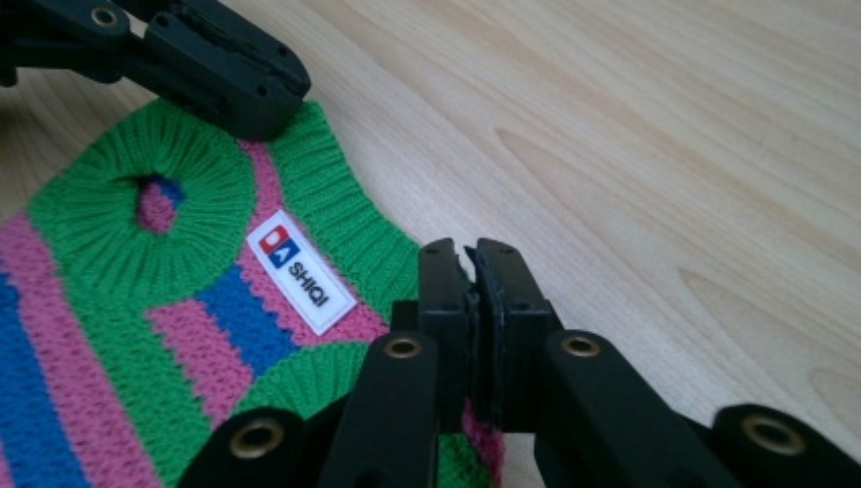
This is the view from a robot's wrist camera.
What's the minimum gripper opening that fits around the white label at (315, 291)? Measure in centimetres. It's about 1.3 cm across.
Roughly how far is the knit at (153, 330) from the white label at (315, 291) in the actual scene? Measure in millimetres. It comes to 41 mm.
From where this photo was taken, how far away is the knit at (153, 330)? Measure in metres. The knit at (153, 330) sits about 0.107 m away.
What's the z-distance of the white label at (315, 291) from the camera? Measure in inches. The white label at (315, 291) sits about 4.3 in away.
